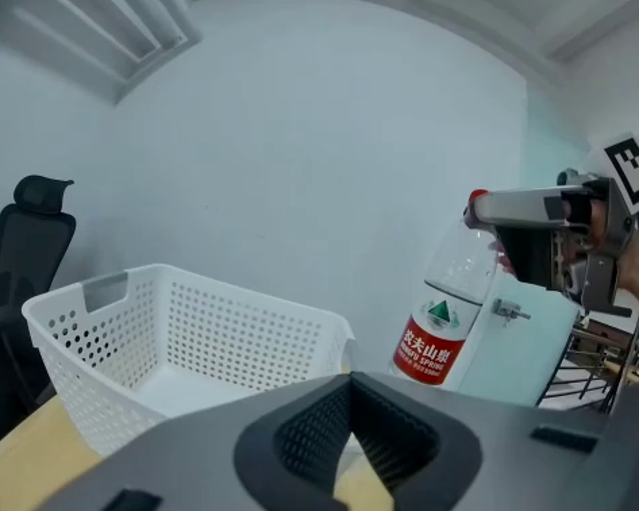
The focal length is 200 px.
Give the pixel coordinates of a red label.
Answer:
(428,345)

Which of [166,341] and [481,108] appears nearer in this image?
[166,341]

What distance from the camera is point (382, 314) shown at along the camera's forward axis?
84.7cm

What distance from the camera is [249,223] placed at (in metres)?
0.848

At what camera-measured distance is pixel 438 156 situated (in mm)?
789

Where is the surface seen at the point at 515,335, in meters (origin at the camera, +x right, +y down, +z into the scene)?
(1.019, 0.413, 0.728)

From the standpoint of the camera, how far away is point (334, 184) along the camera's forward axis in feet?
2.695

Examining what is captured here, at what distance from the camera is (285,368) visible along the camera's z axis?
13.69 inches

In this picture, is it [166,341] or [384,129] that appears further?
[384,129]

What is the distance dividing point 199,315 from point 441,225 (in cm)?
92.4

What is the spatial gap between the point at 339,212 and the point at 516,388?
147.7 cm

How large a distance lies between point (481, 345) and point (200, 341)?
1128mm

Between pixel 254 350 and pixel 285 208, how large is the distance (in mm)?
612

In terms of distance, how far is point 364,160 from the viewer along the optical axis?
809mm

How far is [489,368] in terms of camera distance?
0.742m

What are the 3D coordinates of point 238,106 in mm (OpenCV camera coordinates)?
(-385, -683, 818)

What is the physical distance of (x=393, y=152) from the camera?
80.0cm
